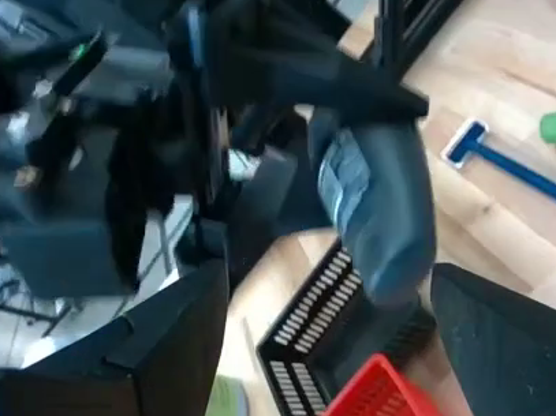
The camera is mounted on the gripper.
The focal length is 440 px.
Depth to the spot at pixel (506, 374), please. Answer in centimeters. 7.5 cm from the camera.
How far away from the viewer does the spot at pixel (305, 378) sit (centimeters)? Maybe 41.5 cm.
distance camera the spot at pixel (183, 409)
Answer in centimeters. 7.7 cm or so.
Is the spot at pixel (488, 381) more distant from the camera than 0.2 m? no
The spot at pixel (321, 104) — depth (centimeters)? It's roughly 14.8 cm from the lens.
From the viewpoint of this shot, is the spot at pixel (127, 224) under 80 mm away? no
